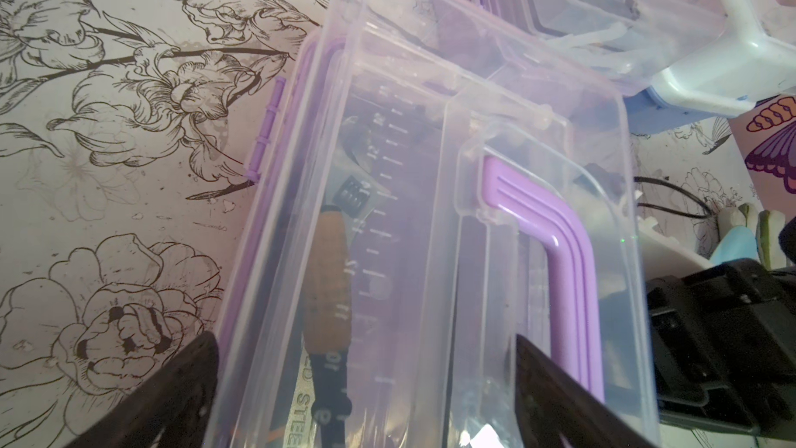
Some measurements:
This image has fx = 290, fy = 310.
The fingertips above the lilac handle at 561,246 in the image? No.
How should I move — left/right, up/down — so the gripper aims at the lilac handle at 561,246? 7.6 cm to the right, 1.8 cm up.
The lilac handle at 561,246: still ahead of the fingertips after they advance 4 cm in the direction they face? No.
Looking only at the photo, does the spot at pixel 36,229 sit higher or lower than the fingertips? Higher.
